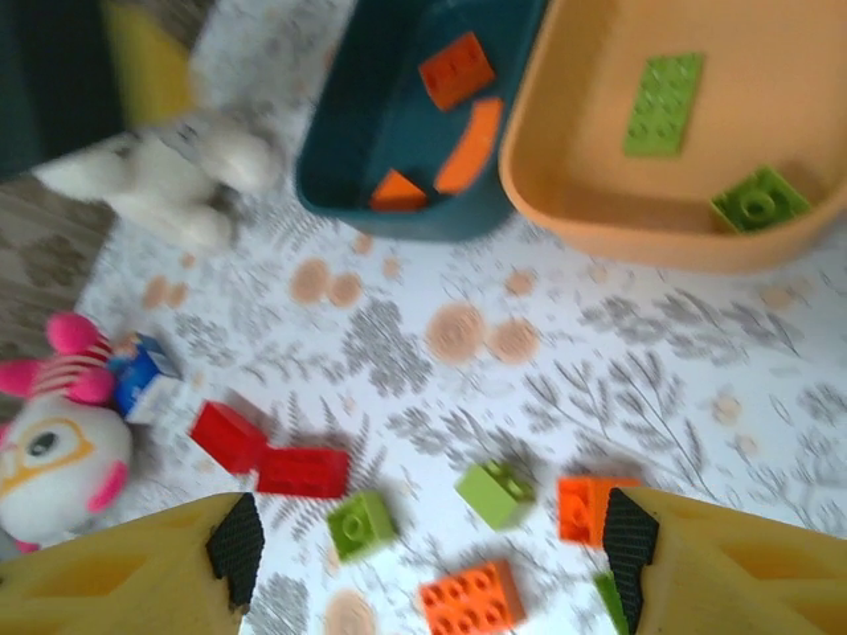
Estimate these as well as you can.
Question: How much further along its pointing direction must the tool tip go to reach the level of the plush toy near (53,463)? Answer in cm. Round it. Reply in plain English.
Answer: The plush toy near (53,463) lies ahead of the gripper tips, along the gripper axis, by 25 cm.

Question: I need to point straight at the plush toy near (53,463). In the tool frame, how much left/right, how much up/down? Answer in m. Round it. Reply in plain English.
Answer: The in-plane displacement from the gripper axis to the plush toy near (53,463) amounts to 0.29 m left and 0.20 m down.

